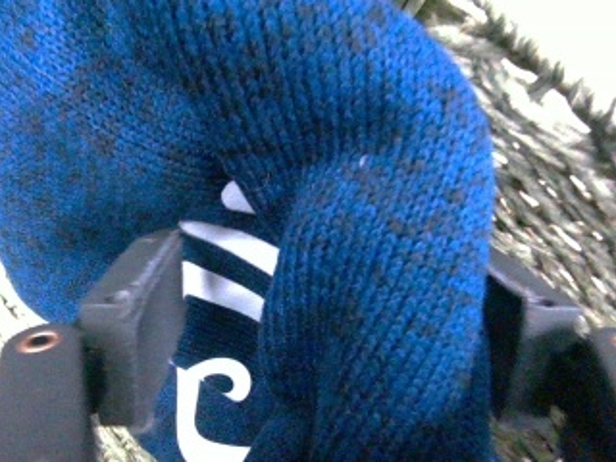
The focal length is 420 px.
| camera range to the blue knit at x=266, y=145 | 8.0cm |
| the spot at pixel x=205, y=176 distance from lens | 9.4cm |
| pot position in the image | no pot in view |
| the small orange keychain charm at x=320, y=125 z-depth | small orange keychain charm not visible |
